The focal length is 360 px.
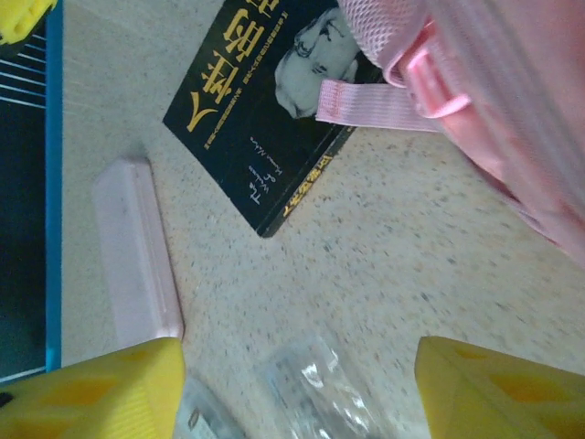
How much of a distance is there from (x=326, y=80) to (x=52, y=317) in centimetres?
60.2

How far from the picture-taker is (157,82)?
14.73 inches

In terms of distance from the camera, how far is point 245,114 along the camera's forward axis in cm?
27.3

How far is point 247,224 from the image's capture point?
0.974 ft

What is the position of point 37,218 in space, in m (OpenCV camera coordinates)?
(-0.419, -0.008, 0.578)

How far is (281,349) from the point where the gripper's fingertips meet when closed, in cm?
19.3

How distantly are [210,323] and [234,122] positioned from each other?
0.178m

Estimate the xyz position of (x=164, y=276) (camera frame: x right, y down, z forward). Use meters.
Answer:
(-0.126, 0.052, 0.348)

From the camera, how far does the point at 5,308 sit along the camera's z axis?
0.549 meters

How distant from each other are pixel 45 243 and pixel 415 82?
25.04 inches

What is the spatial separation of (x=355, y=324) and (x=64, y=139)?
1.658 ft

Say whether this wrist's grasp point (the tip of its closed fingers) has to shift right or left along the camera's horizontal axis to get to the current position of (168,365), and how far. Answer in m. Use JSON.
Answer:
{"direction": "left", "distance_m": 0.031}

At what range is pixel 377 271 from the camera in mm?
229

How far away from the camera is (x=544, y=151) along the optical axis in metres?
0.130

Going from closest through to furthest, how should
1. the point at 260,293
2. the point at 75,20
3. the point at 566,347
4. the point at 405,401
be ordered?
1. the point at 566,347
2. the point at 405,401
3. the point at 260,293
4. the point at 75,20

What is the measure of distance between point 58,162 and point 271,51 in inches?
18.09

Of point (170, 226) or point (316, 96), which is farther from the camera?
point (170, 226)

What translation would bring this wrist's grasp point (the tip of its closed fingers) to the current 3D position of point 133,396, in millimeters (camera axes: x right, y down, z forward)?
(-32, -1, -25)

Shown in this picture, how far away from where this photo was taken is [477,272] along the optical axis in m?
0.194

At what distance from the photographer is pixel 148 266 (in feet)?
1.117

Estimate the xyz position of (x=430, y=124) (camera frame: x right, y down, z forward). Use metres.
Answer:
(0.078, -0.056, 0.202)

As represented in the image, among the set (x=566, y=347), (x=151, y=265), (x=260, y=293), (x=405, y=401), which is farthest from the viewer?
(x=151, y=265)

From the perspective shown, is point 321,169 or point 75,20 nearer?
point 321,169

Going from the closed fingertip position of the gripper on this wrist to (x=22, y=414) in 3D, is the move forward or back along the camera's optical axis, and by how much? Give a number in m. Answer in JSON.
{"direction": "back", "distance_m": 0.035}

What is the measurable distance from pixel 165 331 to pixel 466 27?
320 mm

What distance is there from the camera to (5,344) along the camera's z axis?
550mm

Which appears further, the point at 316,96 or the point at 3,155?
the point at 3,155
